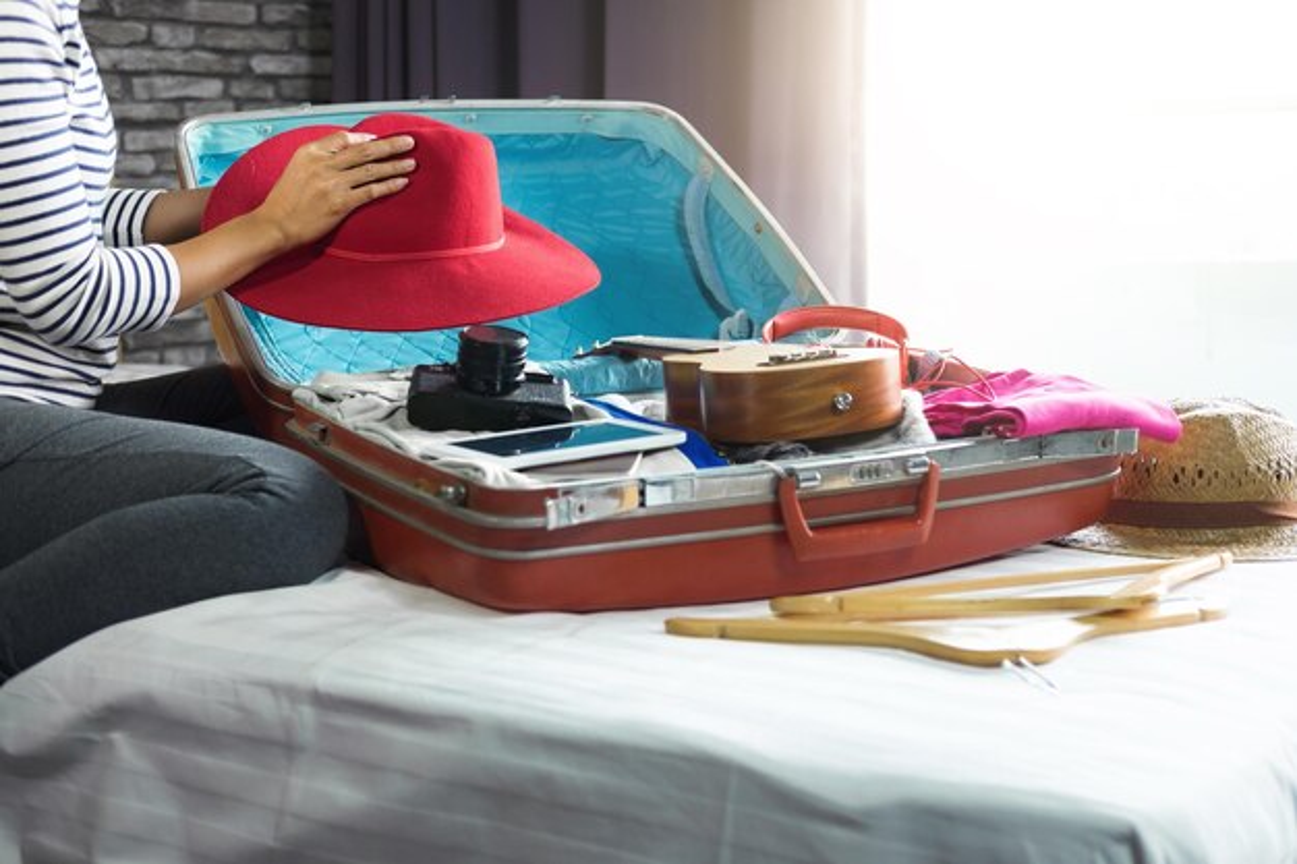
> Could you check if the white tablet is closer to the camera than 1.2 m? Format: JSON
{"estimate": false}
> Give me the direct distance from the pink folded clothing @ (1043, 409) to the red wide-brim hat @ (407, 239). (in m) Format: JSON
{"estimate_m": 0.59}
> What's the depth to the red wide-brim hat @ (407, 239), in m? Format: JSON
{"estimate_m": 2.44}
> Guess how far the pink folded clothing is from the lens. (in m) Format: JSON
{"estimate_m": 2.30}
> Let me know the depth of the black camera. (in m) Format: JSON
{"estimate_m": 2.28}
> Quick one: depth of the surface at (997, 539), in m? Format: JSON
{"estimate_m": 2.30}
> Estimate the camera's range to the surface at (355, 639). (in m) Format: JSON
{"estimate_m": 2.03}
